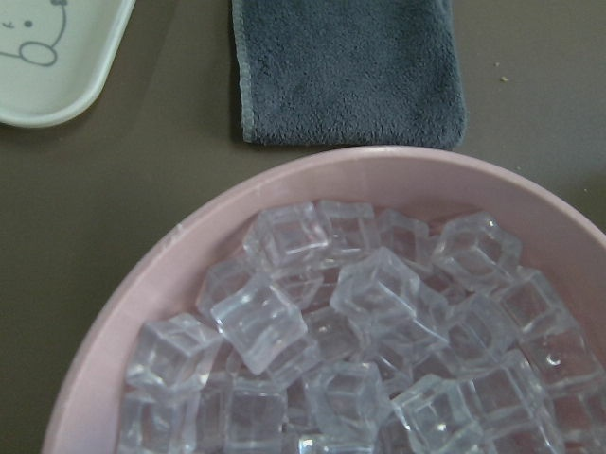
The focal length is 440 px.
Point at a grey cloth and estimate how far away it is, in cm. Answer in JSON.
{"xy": [337, 71], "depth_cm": 23.7}
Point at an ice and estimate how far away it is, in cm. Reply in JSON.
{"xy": [175, 352], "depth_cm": 15.2}
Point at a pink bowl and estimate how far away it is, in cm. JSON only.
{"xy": [426, 183], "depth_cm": 15.4}
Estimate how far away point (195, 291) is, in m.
0.163
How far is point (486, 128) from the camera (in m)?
0.258
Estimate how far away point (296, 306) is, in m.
0.168
